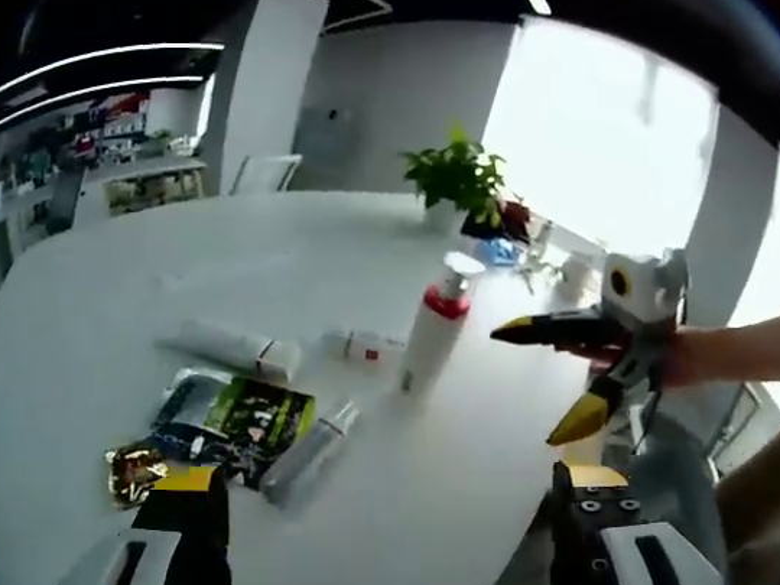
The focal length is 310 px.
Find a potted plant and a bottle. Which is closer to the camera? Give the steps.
Potted plant: pixel (458, 179), depth ≈ 87.0 cm
Bottle: pixel (445, 302), depth ≈ 26.7 cm
Comparison: 26.7 < 87.0
Answer: bottle
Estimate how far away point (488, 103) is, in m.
1.75
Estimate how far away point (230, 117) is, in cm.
177.9
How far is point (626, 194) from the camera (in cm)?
141.6
